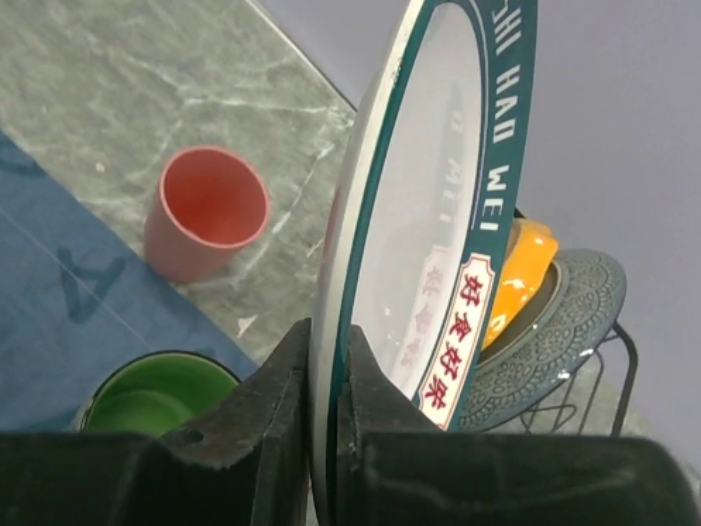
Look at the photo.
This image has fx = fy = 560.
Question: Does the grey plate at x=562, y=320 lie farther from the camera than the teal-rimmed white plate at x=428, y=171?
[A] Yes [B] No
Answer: A

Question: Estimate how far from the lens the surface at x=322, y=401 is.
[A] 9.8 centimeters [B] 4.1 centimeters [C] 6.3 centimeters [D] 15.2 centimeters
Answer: A

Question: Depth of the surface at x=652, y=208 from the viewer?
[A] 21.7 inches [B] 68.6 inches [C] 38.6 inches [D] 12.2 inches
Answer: A

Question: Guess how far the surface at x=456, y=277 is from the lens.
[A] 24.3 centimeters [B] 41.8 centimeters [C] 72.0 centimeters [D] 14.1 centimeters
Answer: A

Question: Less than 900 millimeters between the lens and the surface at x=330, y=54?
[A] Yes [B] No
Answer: A

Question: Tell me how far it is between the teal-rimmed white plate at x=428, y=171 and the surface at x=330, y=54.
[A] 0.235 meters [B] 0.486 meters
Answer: B

